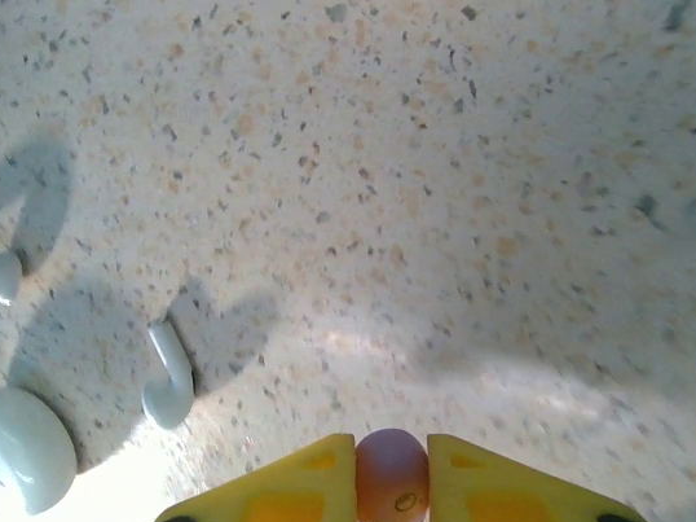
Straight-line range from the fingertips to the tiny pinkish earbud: 6mm.
